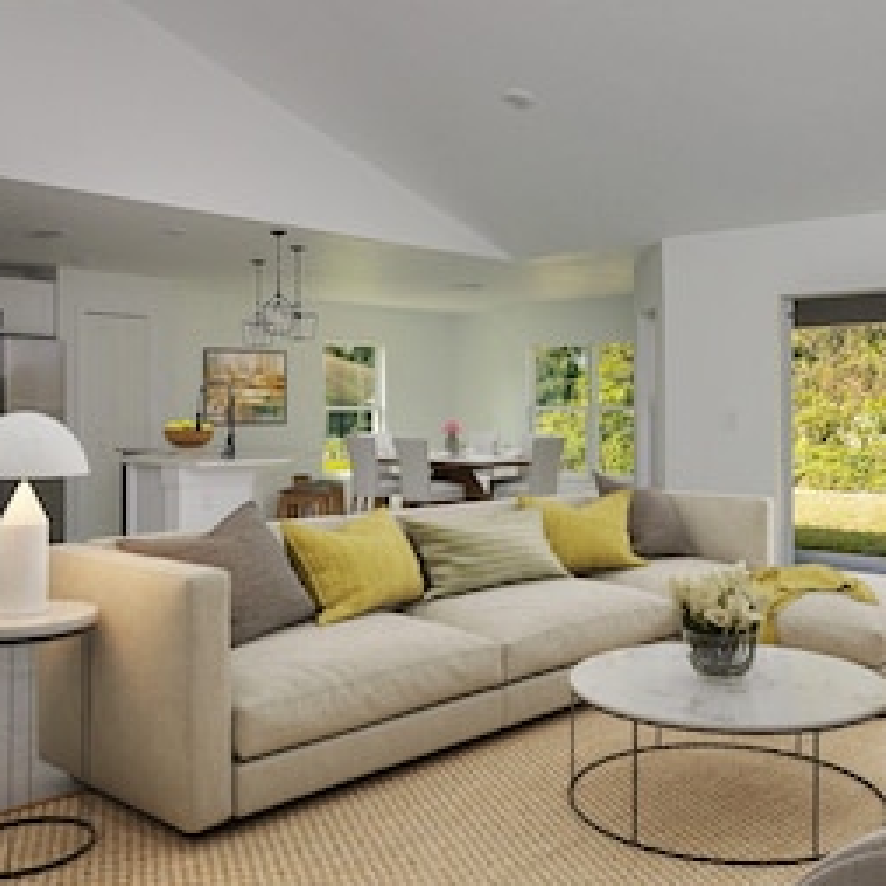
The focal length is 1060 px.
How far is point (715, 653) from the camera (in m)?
3.305
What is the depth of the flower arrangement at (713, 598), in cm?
328.4
